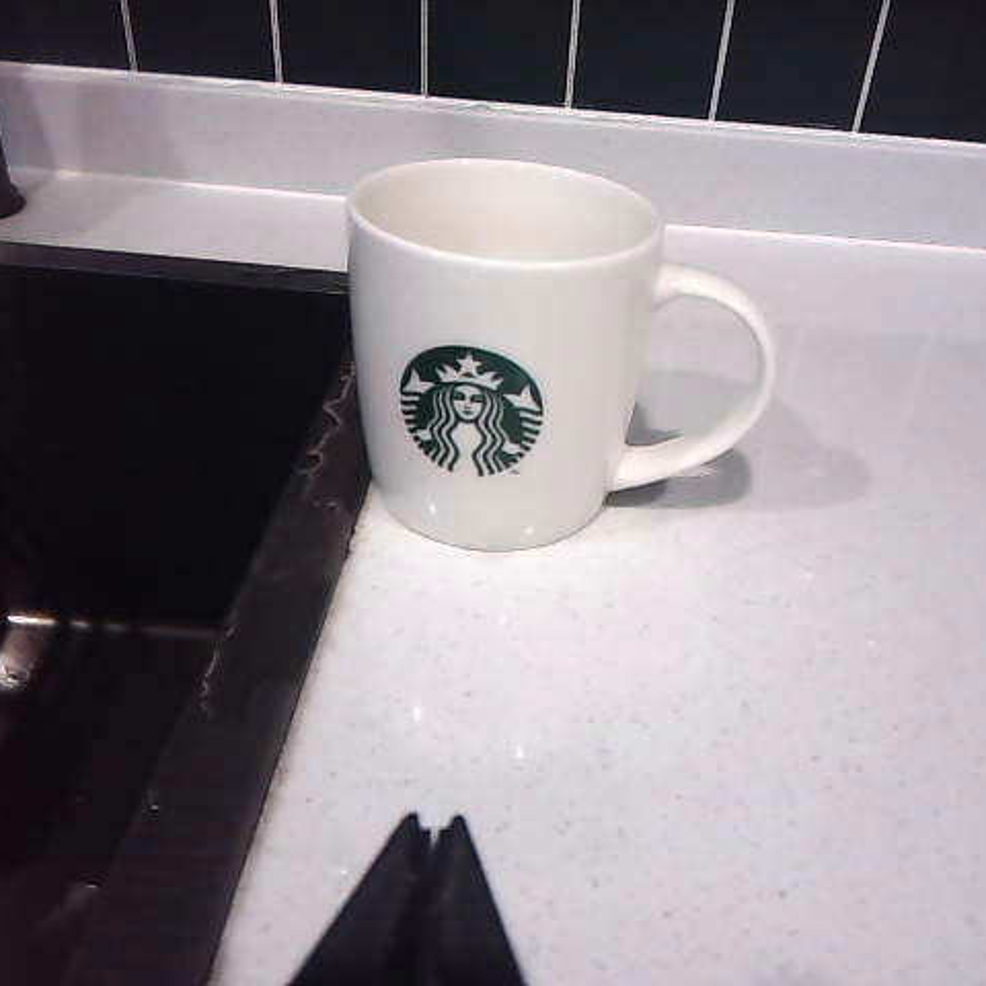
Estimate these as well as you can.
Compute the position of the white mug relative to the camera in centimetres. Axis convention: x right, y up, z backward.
(-0.6, 5.1, -22.5)
